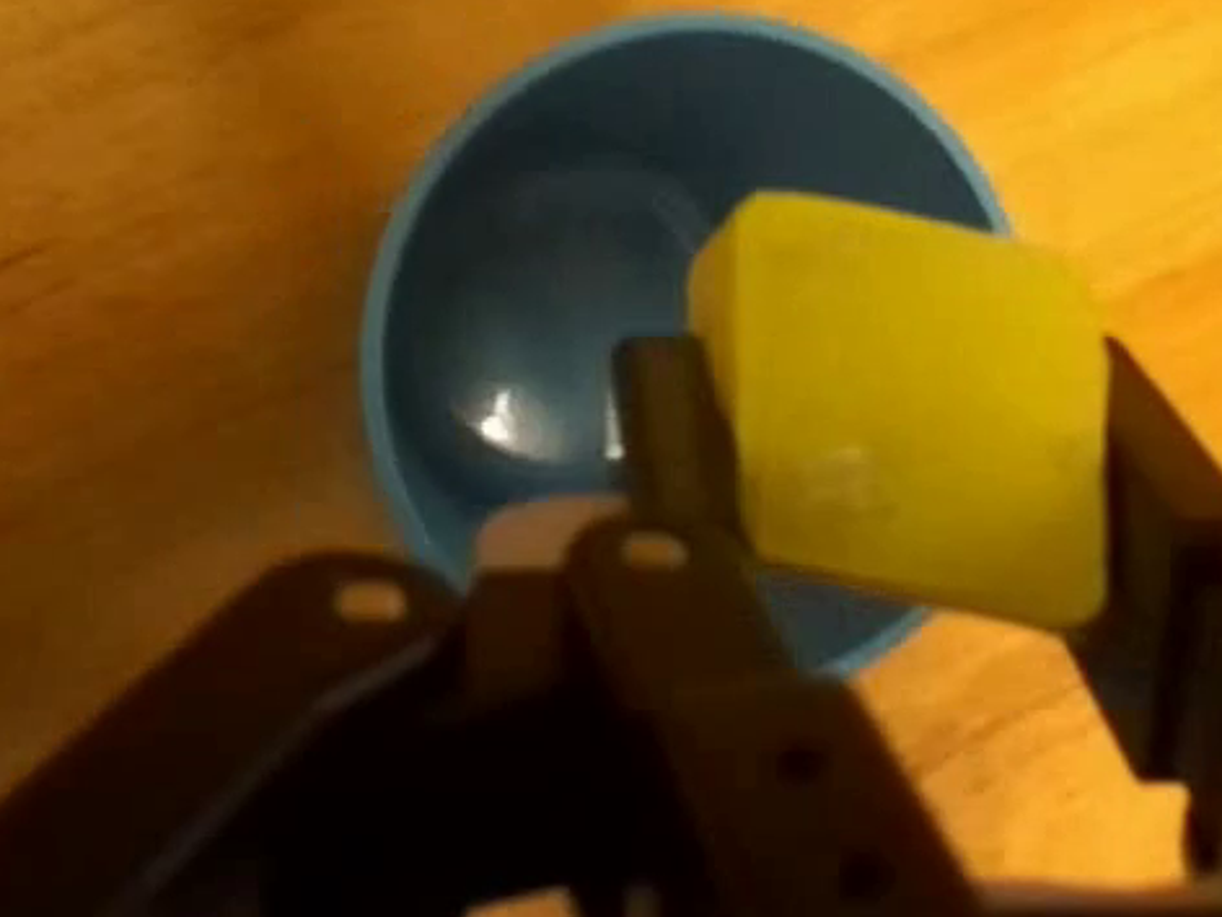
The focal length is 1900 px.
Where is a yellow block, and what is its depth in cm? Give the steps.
Pixel: (899, 332)
Opposite edges: (712, 371), (1102, 442)
Size in the image = sqrt((1102 - 712)**2 + (442 - 371)**2) = 396 px
Real size ~ 3.1 cm
Depth = focal length * real size / size in the image = 1900 * 3.1 / 396 = 14.9 cm
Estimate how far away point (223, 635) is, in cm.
11.4
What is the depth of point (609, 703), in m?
0.11
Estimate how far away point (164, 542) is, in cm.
29.1
